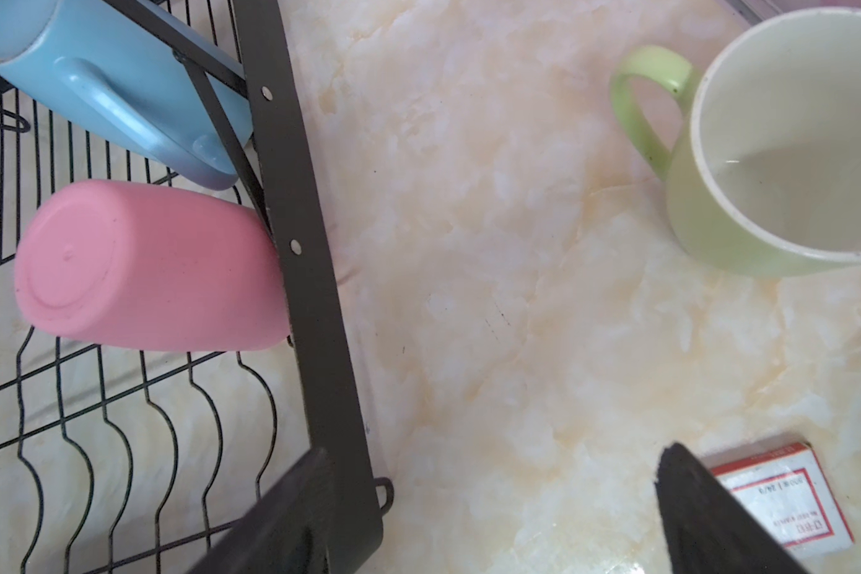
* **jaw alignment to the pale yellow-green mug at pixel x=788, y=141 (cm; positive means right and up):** (+14.7, +3.4)
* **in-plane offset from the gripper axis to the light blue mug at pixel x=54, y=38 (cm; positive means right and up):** (-20.1, +7.8)
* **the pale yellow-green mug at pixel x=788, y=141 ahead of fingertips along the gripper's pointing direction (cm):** 14.2
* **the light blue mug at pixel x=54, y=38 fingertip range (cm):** 25.9
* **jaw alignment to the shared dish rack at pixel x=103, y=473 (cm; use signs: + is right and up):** (-25.1, -16.1)
